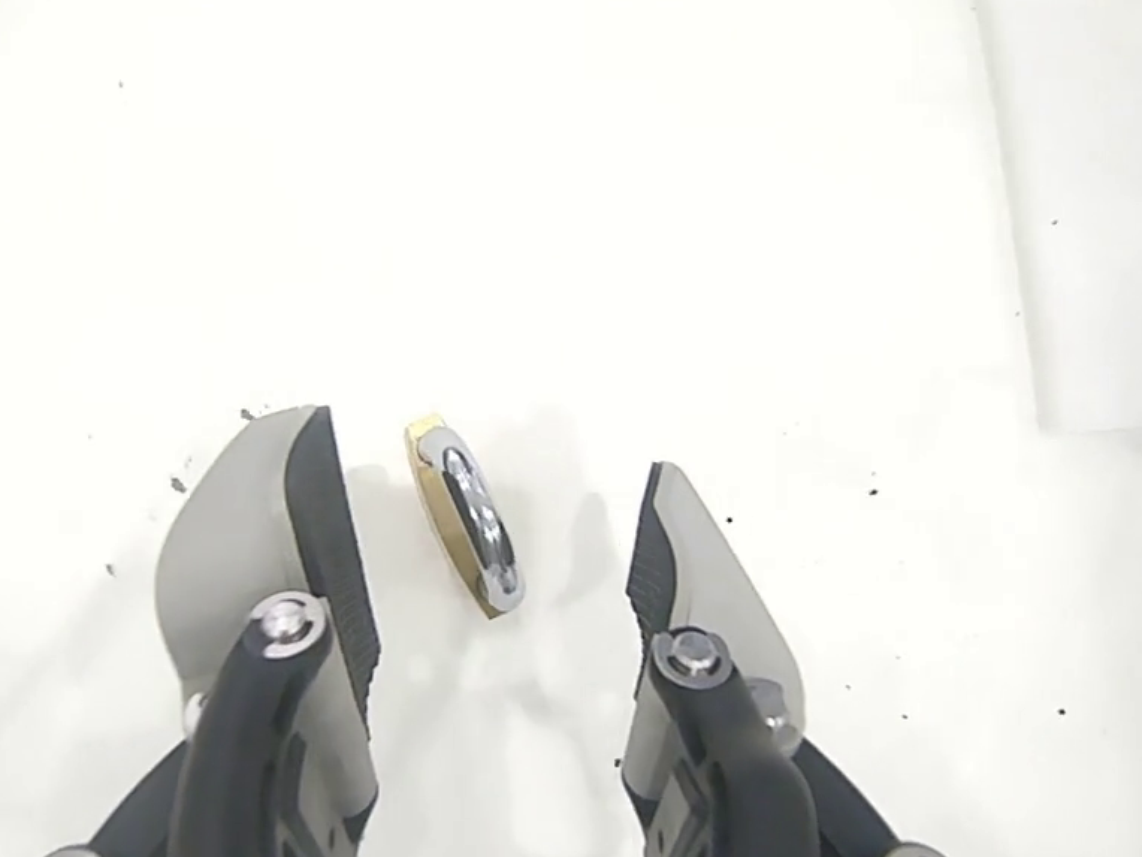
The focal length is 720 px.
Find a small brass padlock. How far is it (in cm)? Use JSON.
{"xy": [462, 519], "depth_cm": 15.5}
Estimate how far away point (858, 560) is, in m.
0.202
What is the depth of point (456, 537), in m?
0.160
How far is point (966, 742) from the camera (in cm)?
20.9
